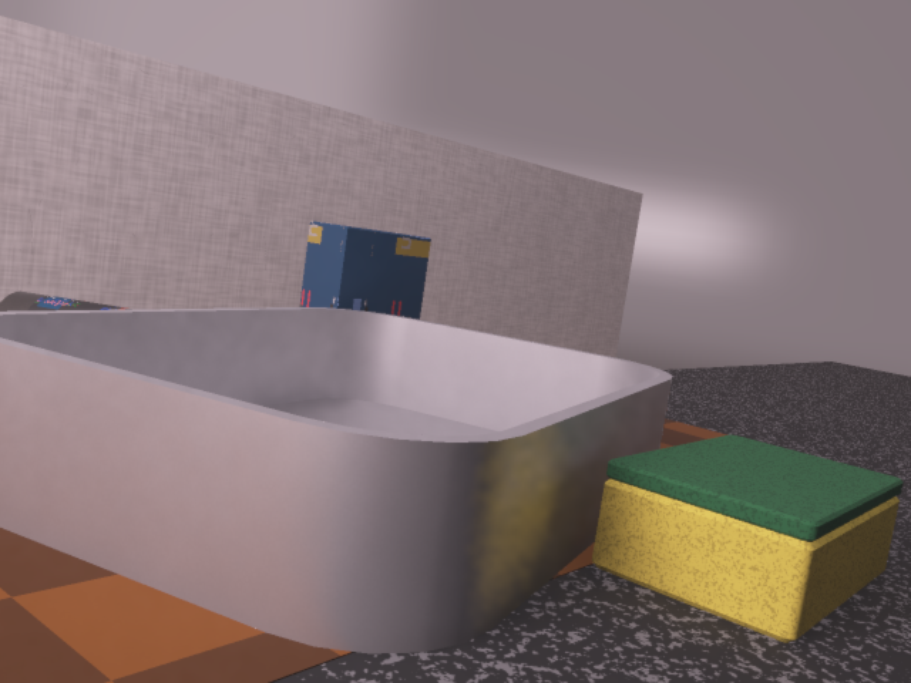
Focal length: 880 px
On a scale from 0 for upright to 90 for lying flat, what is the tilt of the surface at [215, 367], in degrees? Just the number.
0
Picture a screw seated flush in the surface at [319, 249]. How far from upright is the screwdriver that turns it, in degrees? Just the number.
90
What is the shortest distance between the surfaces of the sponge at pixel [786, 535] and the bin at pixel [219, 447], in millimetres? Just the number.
6
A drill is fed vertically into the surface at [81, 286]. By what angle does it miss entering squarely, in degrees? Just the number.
90
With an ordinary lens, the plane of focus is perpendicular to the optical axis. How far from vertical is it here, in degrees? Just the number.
7
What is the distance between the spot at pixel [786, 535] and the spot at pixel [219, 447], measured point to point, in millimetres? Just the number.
158
